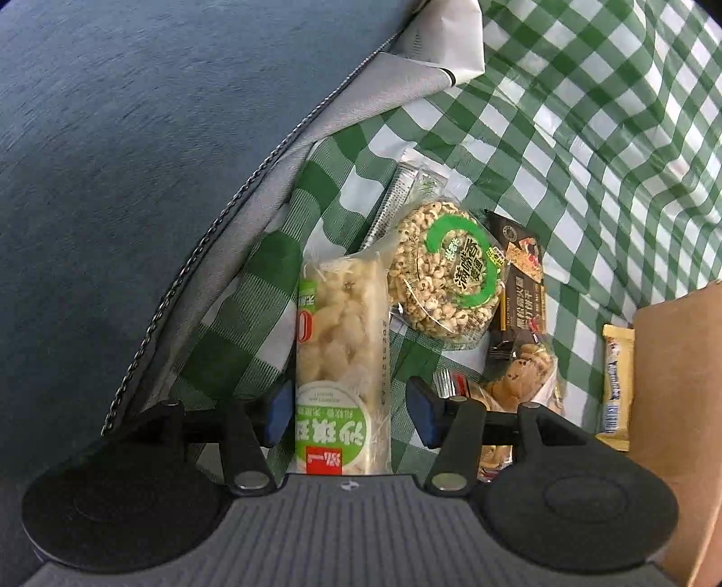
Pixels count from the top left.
<question>whether the blue cushion at (113,180) is farther from the viewer than the pale rice puff bar at (340,325)
Reply YES or NO.</question>
<answer>NO</answer>
<question>is the green checked cloth at (586,113) further away than 10 centimeters from cam
Reply YES or NO.</question>
<answer>YES</answer>
<question>What's the camera depth reading for point (326,187), in cm? Round it.</question>
<answer>The depth is 20 centimeters.</answer>
<question>depth from camera for point (357,349)
I need it in cm. Round it.</question>
<answer>Close to 15 centimeters.</answer>
<question>Depth difference? point (221,320) vs. point (78,275). I need it in cm. Round it.</question>
<answer>I'd say 8 centimeters.</answer>
<question>How far is point (544,520) from where the picture was taken, in cm? Round it.</question>
<answer>It's about 4 centimeters away.</answer>
<question>Calculate the distance from the green checked cloth at (586,113) to the pale rice puff bar at (340,325). I need it in cm. Round it.</question>
<answer>That's roughly 43 centimeters.</answer>
